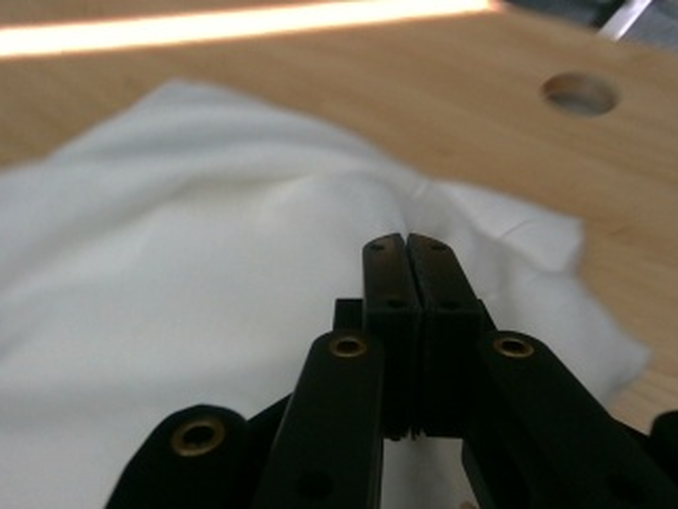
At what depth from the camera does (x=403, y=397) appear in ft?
0.267

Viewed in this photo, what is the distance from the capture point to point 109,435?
19.0 cm

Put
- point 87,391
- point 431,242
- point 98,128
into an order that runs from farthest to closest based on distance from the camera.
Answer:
1. point 98,128
2. point 87,391
3. point 431,242

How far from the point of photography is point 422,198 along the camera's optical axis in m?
0.238

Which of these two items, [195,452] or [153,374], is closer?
[195,452]

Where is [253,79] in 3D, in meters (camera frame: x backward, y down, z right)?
(-0.337, -0.127, -0.062)

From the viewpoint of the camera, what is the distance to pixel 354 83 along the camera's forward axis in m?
0.326

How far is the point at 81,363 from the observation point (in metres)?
0.208

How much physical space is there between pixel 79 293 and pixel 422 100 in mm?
235

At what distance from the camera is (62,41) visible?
1.277 ft

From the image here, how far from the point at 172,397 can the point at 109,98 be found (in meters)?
0.240

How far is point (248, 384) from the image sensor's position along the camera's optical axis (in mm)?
193

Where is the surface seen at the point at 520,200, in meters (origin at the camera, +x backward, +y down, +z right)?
(-0.252, -0.030, 0.101)

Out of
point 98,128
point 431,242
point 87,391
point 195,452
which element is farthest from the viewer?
point 98,128

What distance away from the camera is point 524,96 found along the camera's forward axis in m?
0.306

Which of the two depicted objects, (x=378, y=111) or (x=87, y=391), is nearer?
(x=87, y=391)

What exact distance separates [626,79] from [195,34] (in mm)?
331

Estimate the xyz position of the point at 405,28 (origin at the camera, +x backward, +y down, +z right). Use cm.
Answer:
(-37.0, -18.3, 5.4)

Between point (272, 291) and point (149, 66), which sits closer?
point (272, 291)

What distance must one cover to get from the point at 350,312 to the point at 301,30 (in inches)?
13.58

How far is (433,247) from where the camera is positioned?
0.108 metres

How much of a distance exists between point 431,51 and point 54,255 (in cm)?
28.5
